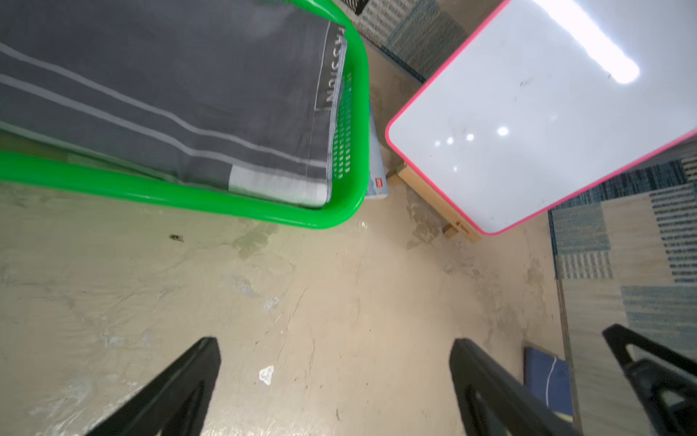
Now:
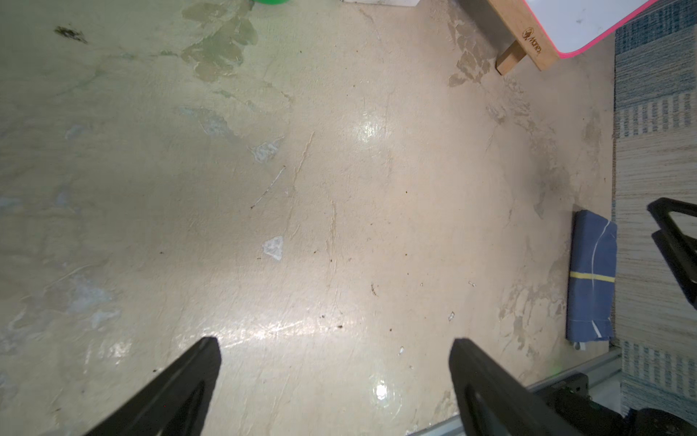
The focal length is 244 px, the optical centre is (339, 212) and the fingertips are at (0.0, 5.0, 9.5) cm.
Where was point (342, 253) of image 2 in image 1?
[316, 381]
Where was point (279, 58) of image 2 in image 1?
[289, 240]
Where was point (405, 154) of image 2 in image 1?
[370, 301]
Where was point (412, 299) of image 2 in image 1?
[370, 425]
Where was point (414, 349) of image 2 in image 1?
out of view
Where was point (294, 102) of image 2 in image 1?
[295, 268]
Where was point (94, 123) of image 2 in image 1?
[175, 288]
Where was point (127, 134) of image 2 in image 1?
[191, 294]
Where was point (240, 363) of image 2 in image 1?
out of view
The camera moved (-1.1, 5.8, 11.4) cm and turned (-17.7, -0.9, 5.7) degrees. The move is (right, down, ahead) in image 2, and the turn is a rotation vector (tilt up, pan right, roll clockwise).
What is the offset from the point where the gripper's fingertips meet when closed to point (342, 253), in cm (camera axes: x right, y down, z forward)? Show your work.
Match in image 1: (316, 381)
Lens distortion: small, but non-square pixels can throw off triangulation
Estimated depth ≈ 21.6 cm
Right of the camera ≈ 0.2 cm
Down from the camera ≈ 3.4 cm
Offset = (right, down, depth) - fingertips = (0.2, 3.4, 21.6) - (0.0, 5.0, 9.5) = (0.2, -1.6, 12.1) cm
Is that point where the fingertips would close? no
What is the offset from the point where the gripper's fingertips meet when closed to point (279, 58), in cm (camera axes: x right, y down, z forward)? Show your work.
Match in image 1: (289, 240)
Lens distortion: small, but non-square pixels can throw off triangulation
Estimated depth ≈ 19.1 cm
Right of the camera ≈ -4.7 cm
Down from the camera ≈ -11.3 cm
Offset = (right, down, depth) - fingertips = (-4.7, -11.3, 19.1) - (0.0, 5.0, 9.5) = (-4.7, -16.3, 9.6) cm
Is that point where the fingertips would close? no
